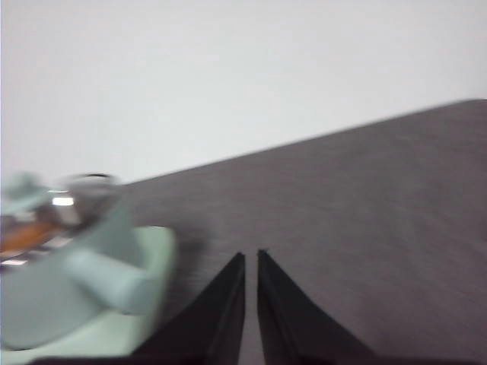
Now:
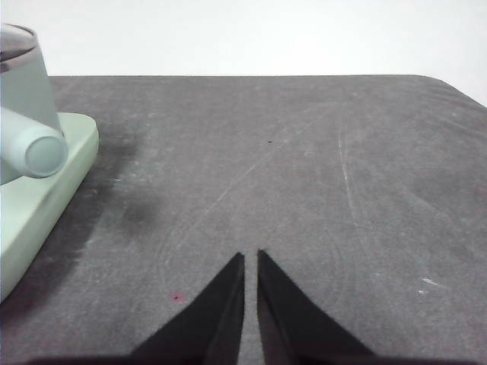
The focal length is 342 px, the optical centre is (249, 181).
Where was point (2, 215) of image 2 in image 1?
[107, 343]
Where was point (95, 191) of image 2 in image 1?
[177, 295]
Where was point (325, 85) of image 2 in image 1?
[370, 134]
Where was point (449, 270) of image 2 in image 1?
out of view
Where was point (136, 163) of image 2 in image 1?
[207, 257]
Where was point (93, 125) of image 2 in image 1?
[167, 235]
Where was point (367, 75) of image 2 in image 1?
[412, 113]
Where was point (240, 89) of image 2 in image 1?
[289, 158]
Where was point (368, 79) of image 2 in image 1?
[414, 117]
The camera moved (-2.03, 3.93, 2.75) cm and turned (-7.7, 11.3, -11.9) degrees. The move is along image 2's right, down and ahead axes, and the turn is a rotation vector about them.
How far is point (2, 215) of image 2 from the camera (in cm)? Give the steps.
In image 1: (107, 343)
Lens distortion: small
With the camera's turn undone = (107, 343) rotated by (7.7, -11.3, 11.9) degrees = (1, 264)
Shift in y = 264 - 215 = 49 px
Pixels from centre = 264 - 181 = 83 px
Depth = (focal length · move down - pixels from centre · move ahead) / shift = (342 · 3.93 - 83 · 2.75) / 49 = (1344.06 - 228.25) / 49 = 1115.81 / 49 = 22.8 cm
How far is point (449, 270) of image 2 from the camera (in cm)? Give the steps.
In image 1: out of view, so can't triangulate
Depth by eye ≈ 27.7 cm
